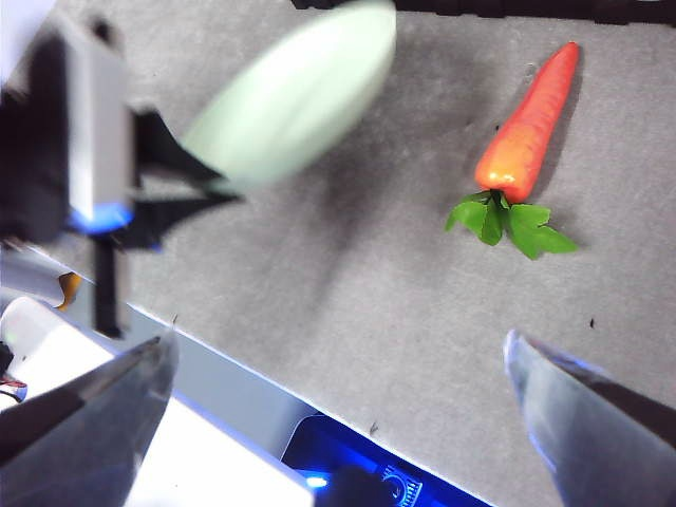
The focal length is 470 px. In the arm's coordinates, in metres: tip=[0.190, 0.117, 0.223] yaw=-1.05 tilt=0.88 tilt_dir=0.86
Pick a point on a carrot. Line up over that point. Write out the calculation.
Carrot: at (525, 131)
Where the gripper would land: (466, 421)
Gap right in the image ~ 0.067 m
Gap up in the image ~ 0.185 m
Image right, in the arm's axes = (cos(yaw), sin(yaw)) = (cos(-1.05), sin(-1.05)) = (0.498, -0.867)
Image up, in the arm's axes = (-sin(yaw), cos(yaw)) = (0.867, 0.498)
Move = gap right * image right + gap up * image up = 0.067 * (0.498, -0.867) + 0.185 * (0.867, 0.498) = (0.194, 0.034) m
Target = tip + move = (0.190, 0.117) + (0.194, 0.034) = (0.384, 0.151) m
Length of the move = sqrt(0.194**2 + 0.034**2) = 0.197 m
Lined up already (within 0.02 m)? 0.197 >= 0.02, so no
